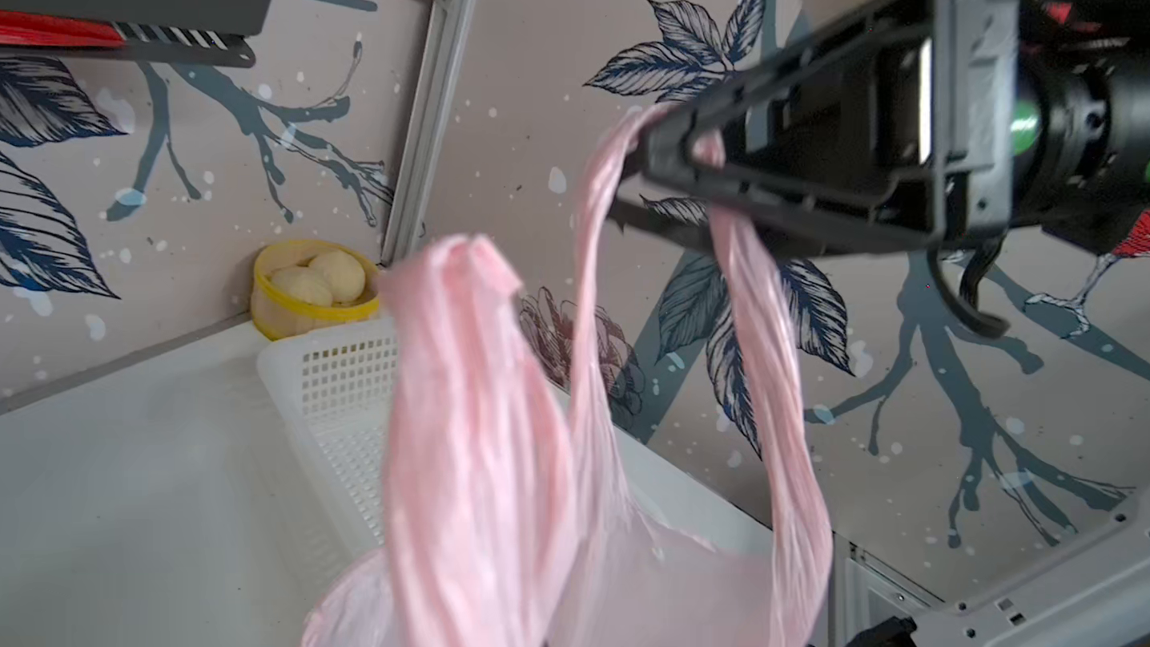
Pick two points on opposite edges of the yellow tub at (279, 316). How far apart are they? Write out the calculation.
Actual size ~ 17.0 cm
Opposite edges: (251, 296), (377, 268)
Size in pixels = sqrt((377 - 251)**2 + (296 - 268)**2) = 129 px
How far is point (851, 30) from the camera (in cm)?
14.9
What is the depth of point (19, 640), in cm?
36.2
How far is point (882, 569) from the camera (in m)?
0.713
